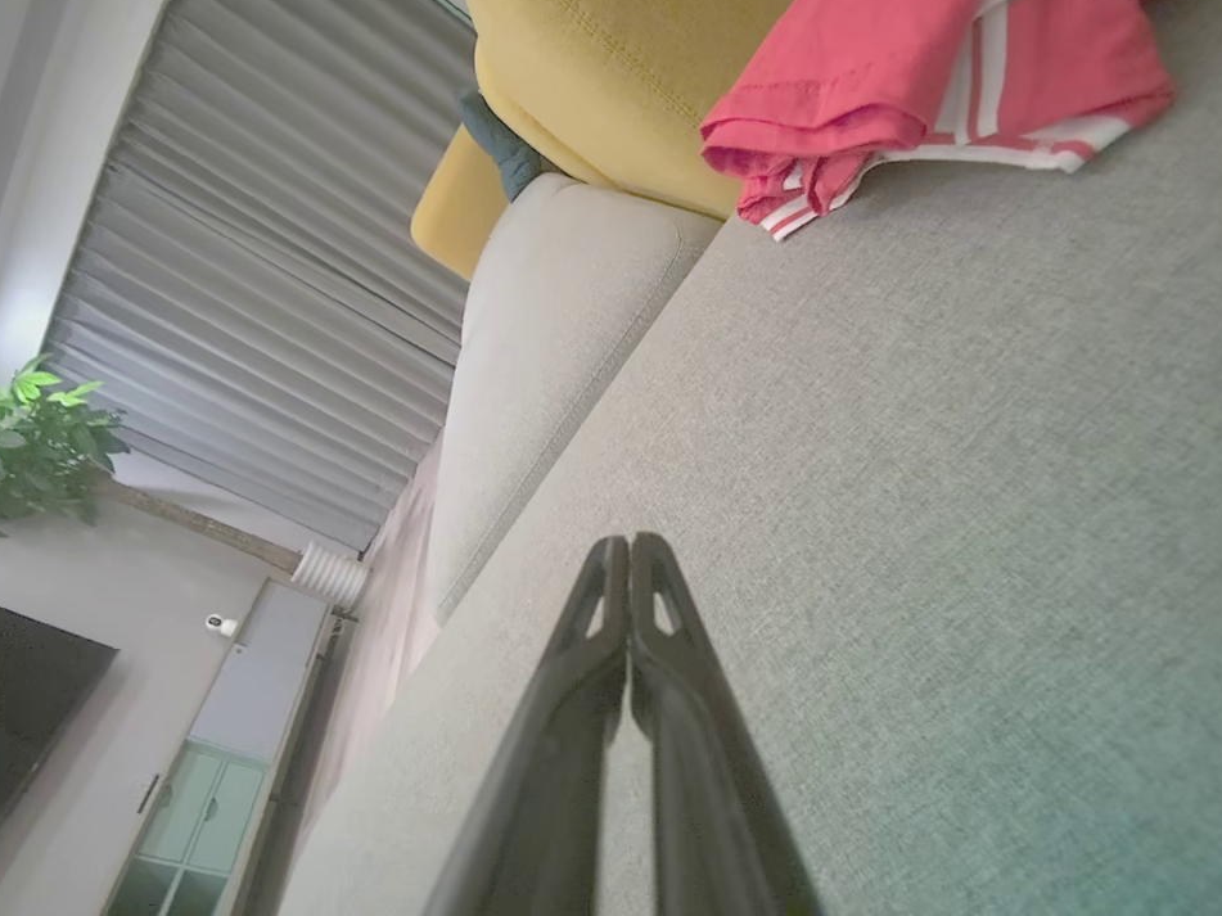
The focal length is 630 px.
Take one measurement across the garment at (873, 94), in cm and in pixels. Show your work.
Physical size: about 15.0 cm
Opposite edges: (701, 136), (1151, 29)
Size in the image = sqrt((1151 - 701)^2 + (136 - 29)^2) = 463 px
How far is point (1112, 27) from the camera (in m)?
0.154
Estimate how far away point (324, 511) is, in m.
4.201
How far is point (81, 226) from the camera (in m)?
3.137
